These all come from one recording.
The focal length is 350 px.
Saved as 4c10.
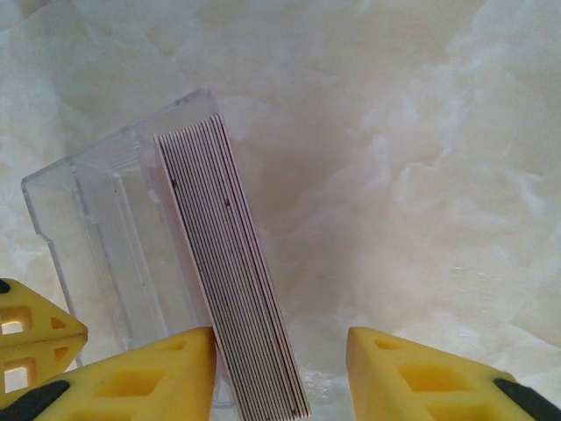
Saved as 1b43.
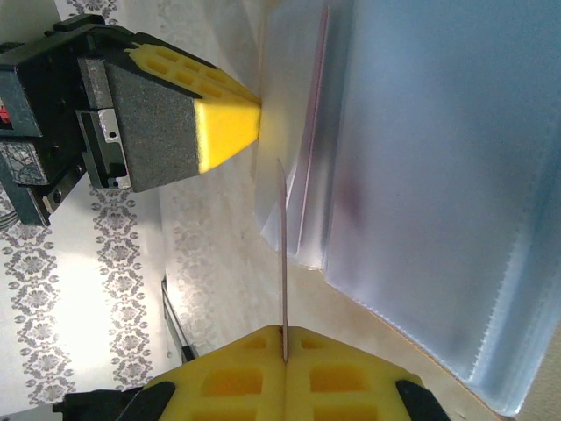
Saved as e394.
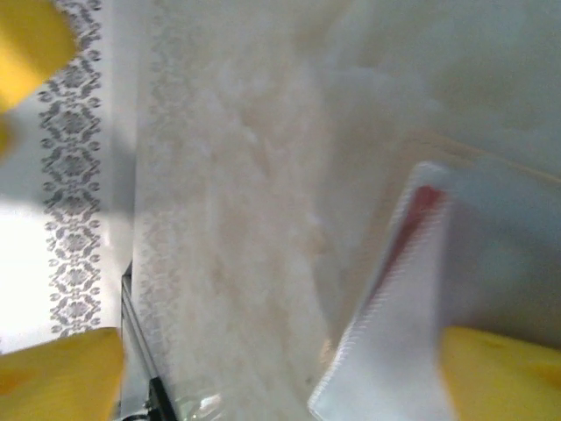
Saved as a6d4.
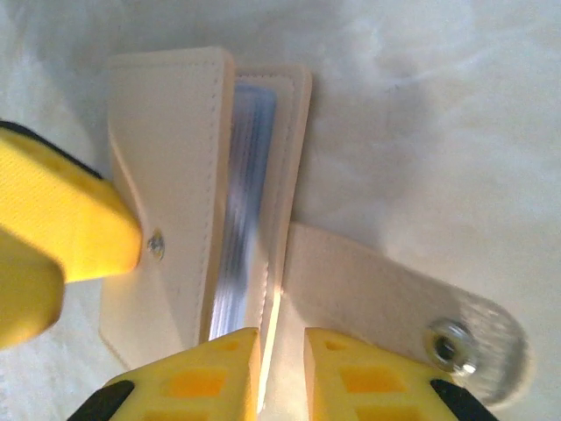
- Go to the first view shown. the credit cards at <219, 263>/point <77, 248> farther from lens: point <77, 248>
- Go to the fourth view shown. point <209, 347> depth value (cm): 8
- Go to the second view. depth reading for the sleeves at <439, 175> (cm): 8
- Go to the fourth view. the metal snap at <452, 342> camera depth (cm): 8
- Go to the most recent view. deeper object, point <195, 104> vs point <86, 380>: point <86, 380>
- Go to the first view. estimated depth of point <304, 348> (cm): 17
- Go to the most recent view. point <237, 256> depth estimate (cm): 10
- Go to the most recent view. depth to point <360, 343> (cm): 8
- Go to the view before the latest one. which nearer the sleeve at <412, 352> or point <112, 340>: point <112, 340>
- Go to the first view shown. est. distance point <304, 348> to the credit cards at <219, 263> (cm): 10
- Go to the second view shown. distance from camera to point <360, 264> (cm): 11
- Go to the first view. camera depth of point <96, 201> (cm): 19
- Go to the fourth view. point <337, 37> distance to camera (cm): 9
